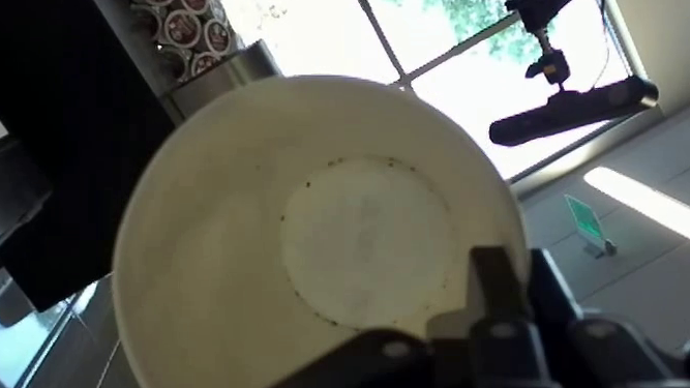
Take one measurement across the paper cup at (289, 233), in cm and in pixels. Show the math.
Actual size ≈ 9.3 cm
Opposite edges: (114, 298), (488, 161)
Size in pixels = √((488 − 114)² + (298 − 161)²) = 398 px
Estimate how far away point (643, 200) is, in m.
3.538
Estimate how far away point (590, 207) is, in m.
3.736
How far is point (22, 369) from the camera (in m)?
0.962
